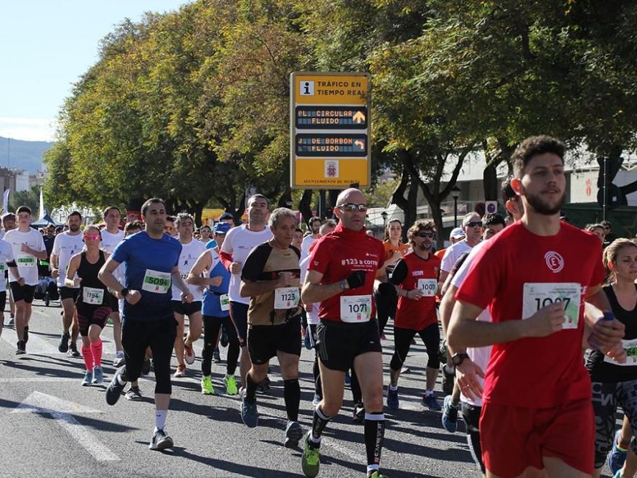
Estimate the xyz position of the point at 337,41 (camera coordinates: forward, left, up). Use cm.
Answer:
(2843, -51, 533)

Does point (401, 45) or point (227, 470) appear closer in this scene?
point (227, 470)

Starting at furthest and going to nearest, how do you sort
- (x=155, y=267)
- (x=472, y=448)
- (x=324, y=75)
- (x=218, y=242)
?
1. (x=324, y=75)
2. (x=218, y=242)
3. (x=155, y=267)
4. (x=472, y=448)

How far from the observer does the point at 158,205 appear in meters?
8.64

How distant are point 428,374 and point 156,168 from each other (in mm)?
42606

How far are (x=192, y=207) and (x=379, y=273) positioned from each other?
52442 mm

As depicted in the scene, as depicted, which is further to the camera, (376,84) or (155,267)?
(376,84)

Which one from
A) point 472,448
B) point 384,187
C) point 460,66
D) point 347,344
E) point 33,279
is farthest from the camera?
point 384,187

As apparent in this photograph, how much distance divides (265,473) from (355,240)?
1.72 metres

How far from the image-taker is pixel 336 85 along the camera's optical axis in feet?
76.6

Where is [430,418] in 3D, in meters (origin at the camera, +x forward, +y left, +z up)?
(9.65, -1.02, -1.65)

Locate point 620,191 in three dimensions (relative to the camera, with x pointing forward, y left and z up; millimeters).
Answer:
(16628, -4773, 742)

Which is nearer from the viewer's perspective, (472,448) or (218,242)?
(472,448)

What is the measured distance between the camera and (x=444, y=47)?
19494 millimetres

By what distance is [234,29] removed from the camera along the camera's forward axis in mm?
37783

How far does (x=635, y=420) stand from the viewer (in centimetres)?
632

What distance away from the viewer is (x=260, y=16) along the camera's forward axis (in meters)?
37.7

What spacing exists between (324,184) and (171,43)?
27126 millimetres

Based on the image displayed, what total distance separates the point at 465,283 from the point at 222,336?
11769mm

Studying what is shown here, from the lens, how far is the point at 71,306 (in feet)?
45.2

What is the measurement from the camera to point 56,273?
14.1 m

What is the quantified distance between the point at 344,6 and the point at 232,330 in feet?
61.7

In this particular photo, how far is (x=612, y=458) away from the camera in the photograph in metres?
7.03
